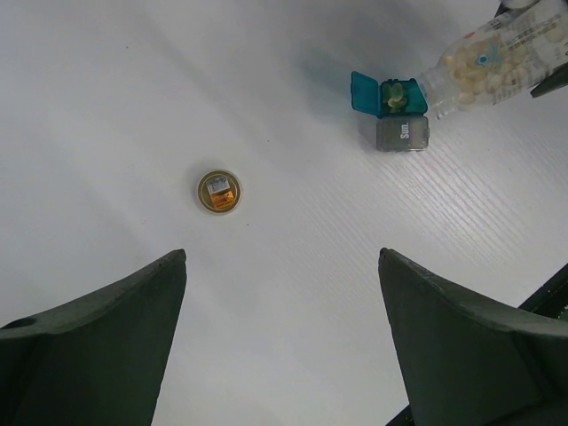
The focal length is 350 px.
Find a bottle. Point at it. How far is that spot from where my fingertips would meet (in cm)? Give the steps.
Where the fingertips would meet: at (282, 257), depth ≈ 14.9 cm
Bottle: at (503, 58), depth ≈ 21.0 cm
Forward = object depth - fingertip depth = 21.0 - 14.9 = 6.1 cm
Right of the fingertips ≈ 13.4 cm
Down from the fingertips ≈ -11.4 cm
Total distance = √(forward² + right² + down²) = √(6.1² + 13.4² + (-11.4)²) = 18.6 cm
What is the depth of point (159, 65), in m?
0.299
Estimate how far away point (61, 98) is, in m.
0.300
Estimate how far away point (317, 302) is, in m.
0.316
